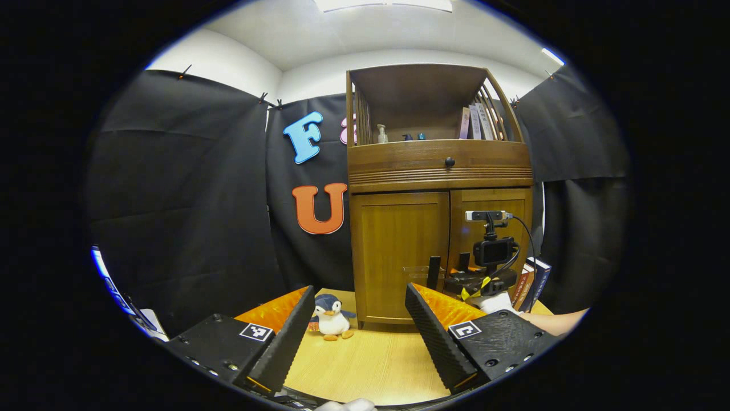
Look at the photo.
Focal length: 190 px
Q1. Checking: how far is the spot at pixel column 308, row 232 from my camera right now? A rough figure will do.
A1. 0.97 m

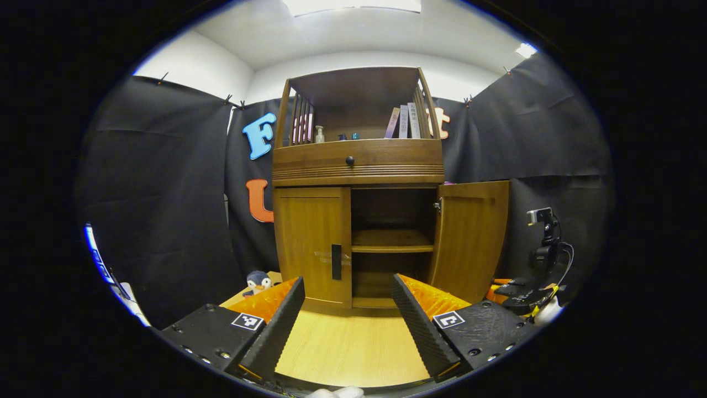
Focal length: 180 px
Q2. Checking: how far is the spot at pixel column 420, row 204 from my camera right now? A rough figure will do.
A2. 0.78 m

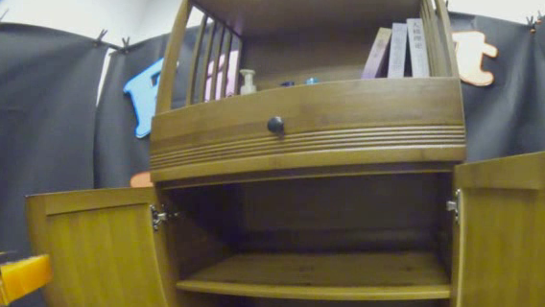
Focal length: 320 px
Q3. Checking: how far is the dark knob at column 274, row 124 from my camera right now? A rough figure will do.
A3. 0.47 m

